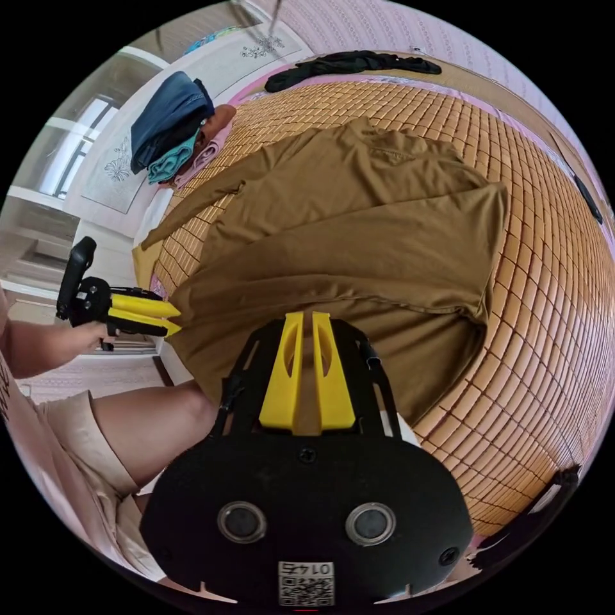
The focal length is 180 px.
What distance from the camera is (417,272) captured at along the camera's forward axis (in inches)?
6.76

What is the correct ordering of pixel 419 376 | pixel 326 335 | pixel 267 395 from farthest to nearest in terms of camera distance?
pixel 419 376 → pixel 326 335 → pixel 267 395

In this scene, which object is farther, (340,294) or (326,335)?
(340,294)

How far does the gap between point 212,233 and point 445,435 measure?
476 millimetres

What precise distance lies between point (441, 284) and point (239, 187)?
1.274ft

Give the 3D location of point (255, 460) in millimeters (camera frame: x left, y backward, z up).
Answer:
(15, -41, -43)

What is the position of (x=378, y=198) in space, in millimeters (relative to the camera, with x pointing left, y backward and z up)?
(-96, -200, 152)

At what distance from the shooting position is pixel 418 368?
161 mm

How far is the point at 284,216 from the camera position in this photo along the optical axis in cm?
24.7

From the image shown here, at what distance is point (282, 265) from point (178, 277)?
295mm

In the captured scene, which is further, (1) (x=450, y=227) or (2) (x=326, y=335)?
(1) (x=450, y=227)

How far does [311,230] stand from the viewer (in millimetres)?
225

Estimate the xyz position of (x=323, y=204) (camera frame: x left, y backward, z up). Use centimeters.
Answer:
(-2.3, -22.7, 15.2)

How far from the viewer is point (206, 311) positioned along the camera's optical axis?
280 mm

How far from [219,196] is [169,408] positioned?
0.458 m

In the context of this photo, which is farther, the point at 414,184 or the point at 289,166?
the point at 289,166

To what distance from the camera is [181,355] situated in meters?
0.323

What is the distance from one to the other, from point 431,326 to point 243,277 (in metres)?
0.251

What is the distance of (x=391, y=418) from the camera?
0.189ft

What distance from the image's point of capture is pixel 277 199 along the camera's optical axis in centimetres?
25.8

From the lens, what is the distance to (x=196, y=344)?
295 mm

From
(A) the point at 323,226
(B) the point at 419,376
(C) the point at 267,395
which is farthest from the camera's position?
(A) the point at 323,226

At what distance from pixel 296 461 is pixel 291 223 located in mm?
262
